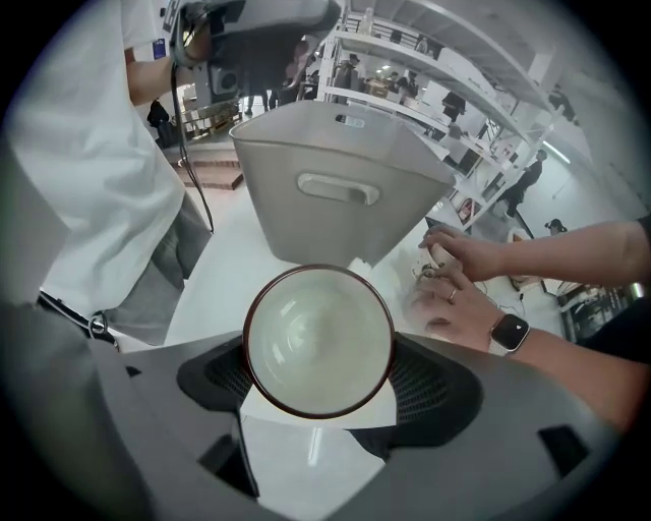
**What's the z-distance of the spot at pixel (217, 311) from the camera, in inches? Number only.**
10.2

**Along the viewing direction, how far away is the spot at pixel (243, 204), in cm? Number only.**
40.8

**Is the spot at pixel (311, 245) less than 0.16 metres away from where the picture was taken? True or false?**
False.

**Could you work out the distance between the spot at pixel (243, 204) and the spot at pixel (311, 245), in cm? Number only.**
28.5

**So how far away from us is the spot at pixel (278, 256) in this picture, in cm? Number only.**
33.0

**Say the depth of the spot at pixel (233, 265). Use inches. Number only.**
12.4

